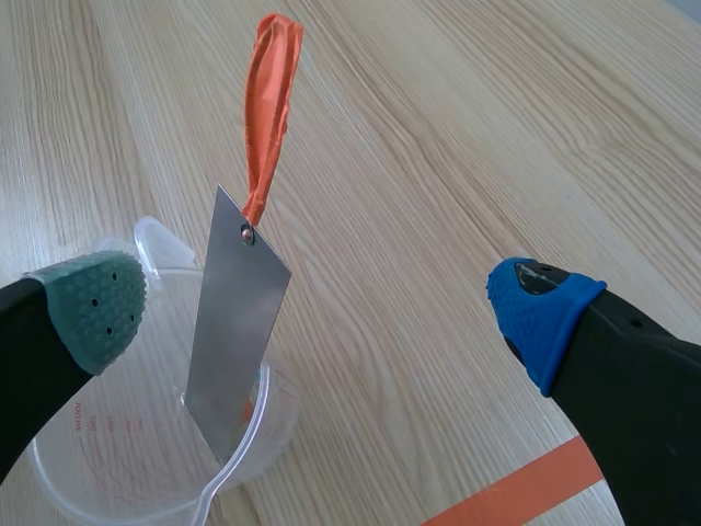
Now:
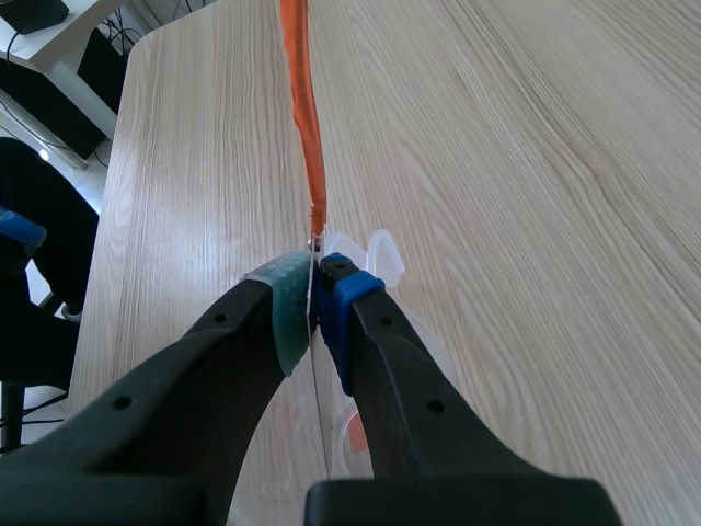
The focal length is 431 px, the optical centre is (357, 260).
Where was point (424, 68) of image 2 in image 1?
[254, 43]
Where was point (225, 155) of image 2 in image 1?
[44, 150]
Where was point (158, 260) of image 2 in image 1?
out of view
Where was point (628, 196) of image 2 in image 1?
[444, 157]
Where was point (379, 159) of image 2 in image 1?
[217, 141]
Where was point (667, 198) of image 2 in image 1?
[474, 156]
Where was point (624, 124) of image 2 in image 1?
[437, 91]
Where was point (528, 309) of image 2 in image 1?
[369, 270]
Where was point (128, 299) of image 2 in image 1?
out of view
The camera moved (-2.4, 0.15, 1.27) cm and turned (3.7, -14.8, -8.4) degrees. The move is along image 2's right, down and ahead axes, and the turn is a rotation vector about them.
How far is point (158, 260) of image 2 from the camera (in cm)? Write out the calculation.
In image 1: out of view, so can't triangulate
Depth by eye ≈ 35.5 cm
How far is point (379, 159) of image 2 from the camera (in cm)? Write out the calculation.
In image 1: (217, 141)
Lens distortion: small
Without the rotation = (217, 141) rotated by (-3.7, 14.8, 8.4) degrees = (349, 165)
Parallax in x = 349 − 379 = -30 px
Pixels from centre = 349 − 357 = -8 px
Depth = (focal length × move right − pixels from centre × move ahead) ÷ parallax = (431 × (-2.4) − (-8) × 1.27) ÷ (-30) = (-1034.4 − (-10.16)) ÷ (-30) = -1024.24 ÷ (-30) = 34.1 cm
